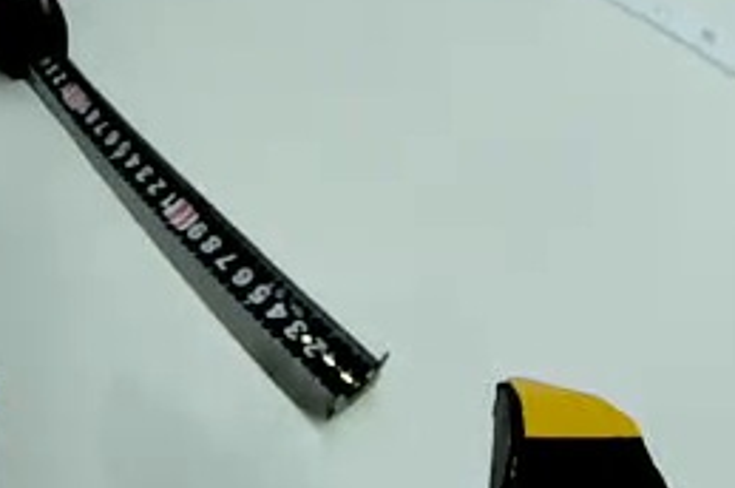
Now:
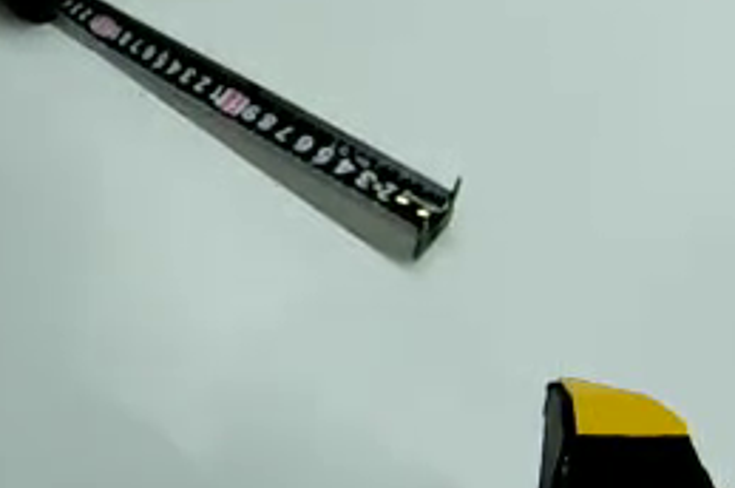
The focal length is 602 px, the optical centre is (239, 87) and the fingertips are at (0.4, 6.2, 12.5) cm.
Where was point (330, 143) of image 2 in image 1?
[269, 282]
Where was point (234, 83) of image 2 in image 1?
[186, 194]
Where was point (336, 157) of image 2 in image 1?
[271, 299]
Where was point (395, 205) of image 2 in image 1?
[319, 365]
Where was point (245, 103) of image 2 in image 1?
[193, 219]
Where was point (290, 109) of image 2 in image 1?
[236, 235]
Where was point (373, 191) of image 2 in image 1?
[300, 344]
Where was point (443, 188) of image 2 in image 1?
[371, 355]
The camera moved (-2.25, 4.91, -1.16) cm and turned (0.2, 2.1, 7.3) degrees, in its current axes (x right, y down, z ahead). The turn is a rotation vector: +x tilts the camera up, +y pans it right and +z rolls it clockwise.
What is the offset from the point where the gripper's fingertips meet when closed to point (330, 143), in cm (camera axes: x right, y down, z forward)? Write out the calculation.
Same point in image 1: (269, 282)
Lens distortion: small
Corrected for the turn = (269, 282) rotated by (-0.2, -2.1, -7.3) degrees = (272, 280)
Shift in y = 280 − 143 = 137 px
Pixels from centre = 280 − 87 = 193 px
Depth = (focal length × move down − pixels from centre × move ahead) / shift = (602 × 4.91 − 193 × (-1.16)) / 137 = (2955.82 − (-223.88)) / 137 = 3179.7 / 137 = 23.2 cm
Right of the camera = (x − centre x) × depth / focal length = (330 − 239) × 23.2 / 602 = 3.5 cm
Down from the camera = (y − centre y) × depth / focal length = (143 − 87) × 23.2 / 602 = 2.2 cm
Offset = (right, down, depth) − fingertips = (3.5, 2.2, 23.2) − (0.4, 6.2, 12.5) = (3.1, -4.0, 10.7) cm
Between the fingers? no
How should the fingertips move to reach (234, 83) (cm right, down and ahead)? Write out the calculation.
Same point in image 1: (186, 194)
Lens distortion: small
Corrected for the turn = (186, 194) rotated by (-0.2, -2.1, -7.3) degrees = (178, 204)
Shift in y = 204 − 83 = 121 px
Pixels from centre = 204 − 87 = 117 px
Depth = (focal length × move down − pixels from centre × move ahead) / shift = (602 × 4.91 − 117 × (-1.16)) / 121 = (2955.82 − (-135.72)) / 121 = 3091.54 / 121 = 25.5 cm
Right of the camera = (x − centre x) × depth / focal length = (234 − 239) × 25.5 / 602 = -0.2 cm
Down from the camera = (y − centre y) × depth / focal length = (83 − 87) × 25.5 / 602 = -0.2 cm
Offset = (right, down, depth) − fingertips = (-0.2, -0.2, 25.5) − (0.4, 6.2, 12.5) = (-0.6, -6.4, 13.0) cm
Between the fingers? no
